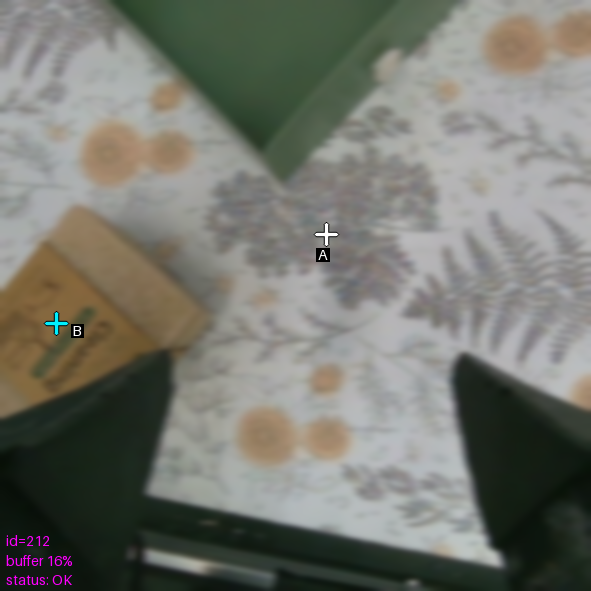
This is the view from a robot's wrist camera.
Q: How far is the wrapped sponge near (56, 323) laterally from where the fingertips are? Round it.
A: 15 cm left.
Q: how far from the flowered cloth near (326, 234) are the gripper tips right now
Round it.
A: Approx. 18 cm.
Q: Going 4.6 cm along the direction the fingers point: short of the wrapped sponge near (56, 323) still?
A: Yes.
